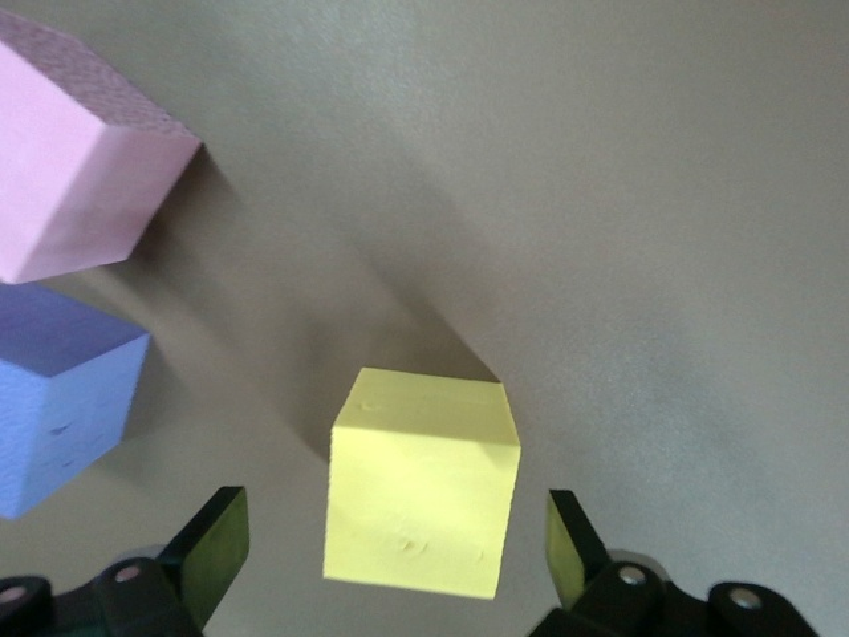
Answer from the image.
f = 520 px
Please check if the yellow block's width goes beyond 8 cm. Yes or no? Write "skip" for anything that's not in the picture.
no
